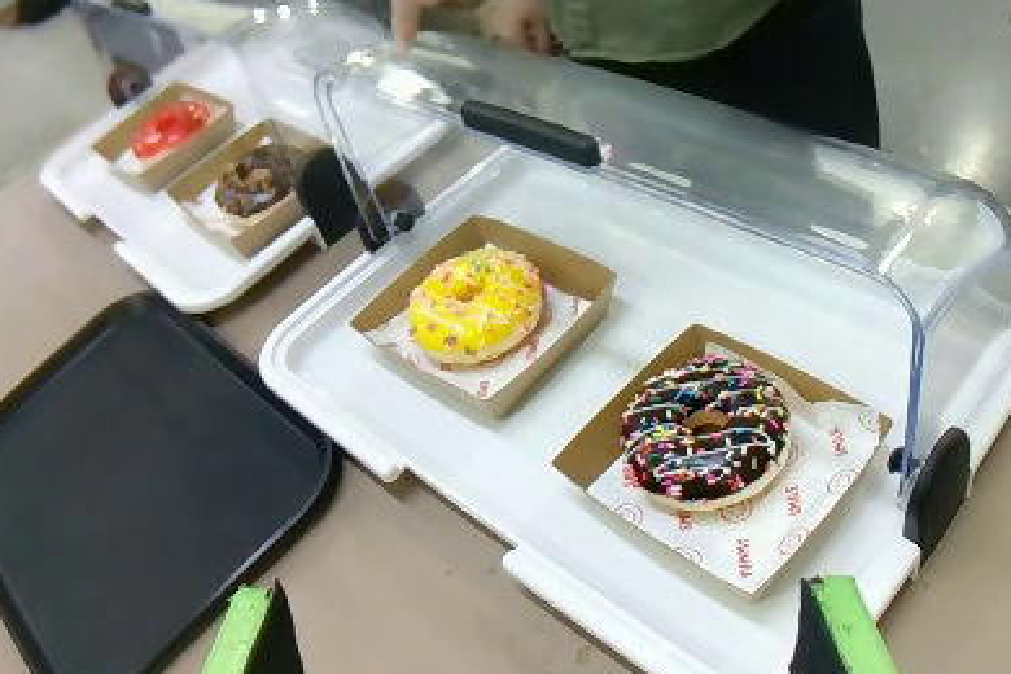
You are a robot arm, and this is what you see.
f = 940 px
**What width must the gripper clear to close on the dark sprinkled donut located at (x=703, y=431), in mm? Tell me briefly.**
Best guess: 89mm.

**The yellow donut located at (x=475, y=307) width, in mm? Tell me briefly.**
90mm wide.

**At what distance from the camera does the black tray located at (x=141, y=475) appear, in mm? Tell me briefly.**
About 614mm.

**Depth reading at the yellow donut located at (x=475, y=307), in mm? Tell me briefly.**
Somewhere near 604mm.

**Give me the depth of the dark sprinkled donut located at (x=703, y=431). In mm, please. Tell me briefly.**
508mm or so.

